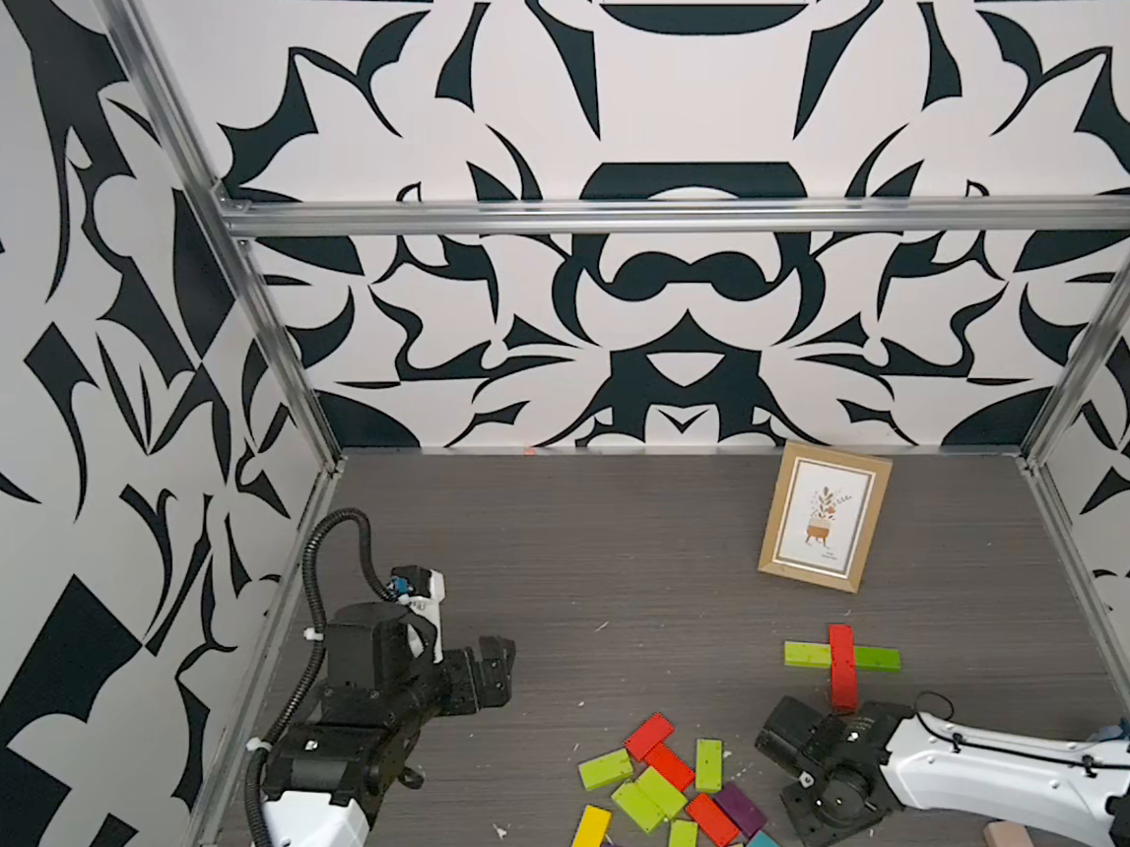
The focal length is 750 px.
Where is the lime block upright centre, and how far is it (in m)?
(708, 748), 0.903 m
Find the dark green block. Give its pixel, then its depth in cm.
(873, 658), 98.1 cm
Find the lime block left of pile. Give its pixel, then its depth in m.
(613, 766), 0.891 m
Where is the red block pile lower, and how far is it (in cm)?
(702, 809), 86.1 cm
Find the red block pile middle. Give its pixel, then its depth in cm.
(662, 759), 91.5 cm
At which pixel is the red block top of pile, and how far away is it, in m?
(657, 729), 0.927 m
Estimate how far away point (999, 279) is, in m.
1.036
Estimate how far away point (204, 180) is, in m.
0.897
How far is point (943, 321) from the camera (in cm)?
109.8
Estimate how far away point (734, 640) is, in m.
1.006
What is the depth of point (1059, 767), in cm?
50.6
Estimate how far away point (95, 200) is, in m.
0.751
